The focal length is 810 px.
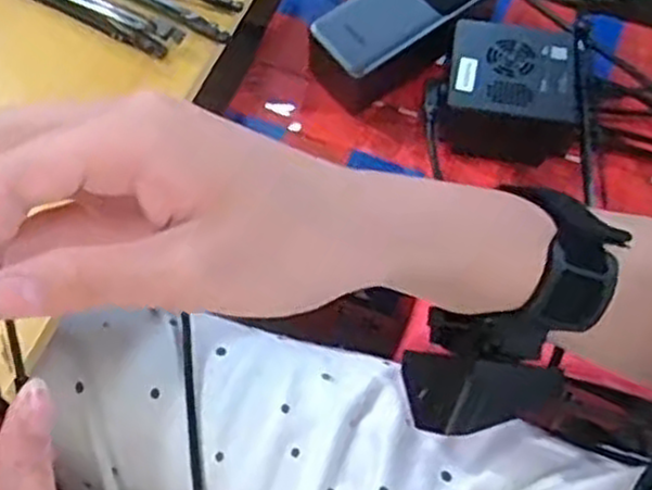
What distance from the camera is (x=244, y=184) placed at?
22.0 cm

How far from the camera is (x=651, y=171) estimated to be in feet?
1.719

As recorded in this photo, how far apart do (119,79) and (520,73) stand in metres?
0.248

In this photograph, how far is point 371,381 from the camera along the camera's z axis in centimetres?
48.1

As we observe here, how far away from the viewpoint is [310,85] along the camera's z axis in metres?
0.551

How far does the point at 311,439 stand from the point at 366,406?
3.6cm

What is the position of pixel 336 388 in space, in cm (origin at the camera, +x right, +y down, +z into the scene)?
(0.6, 8.1, 47.7)

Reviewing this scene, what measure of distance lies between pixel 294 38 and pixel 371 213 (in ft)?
1.132

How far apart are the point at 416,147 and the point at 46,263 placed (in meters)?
0.346

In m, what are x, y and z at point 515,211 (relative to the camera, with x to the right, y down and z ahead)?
(0.067, -0.013, 0.293)

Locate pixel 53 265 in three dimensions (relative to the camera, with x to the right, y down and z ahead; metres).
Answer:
(-0.073, 0.005, 0.216)

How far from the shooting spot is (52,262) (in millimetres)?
217

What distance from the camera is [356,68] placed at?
1.666 feet

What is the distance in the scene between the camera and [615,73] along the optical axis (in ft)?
1.719

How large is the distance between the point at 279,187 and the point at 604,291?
0.144 metres

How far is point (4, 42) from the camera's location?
0.496m

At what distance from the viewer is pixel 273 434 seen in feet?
1.523
